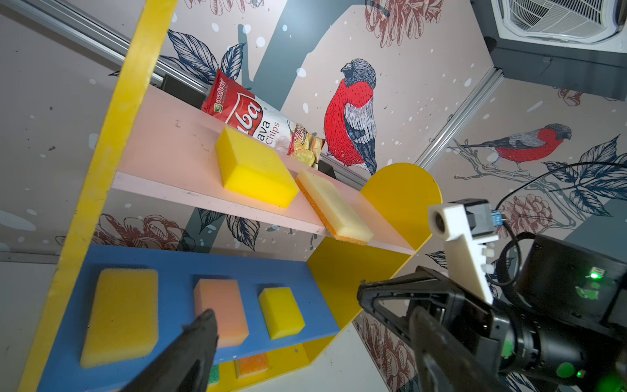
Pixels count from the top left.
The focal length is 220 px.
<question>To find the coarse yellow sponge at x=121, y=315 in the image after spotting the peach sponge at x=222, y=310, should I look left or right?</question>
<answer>left</answer>
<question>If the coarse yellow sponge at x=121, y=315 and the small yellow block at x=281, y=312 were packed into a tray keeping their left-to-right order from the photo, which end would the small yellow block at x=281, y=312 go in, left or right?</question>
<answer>right</answer>
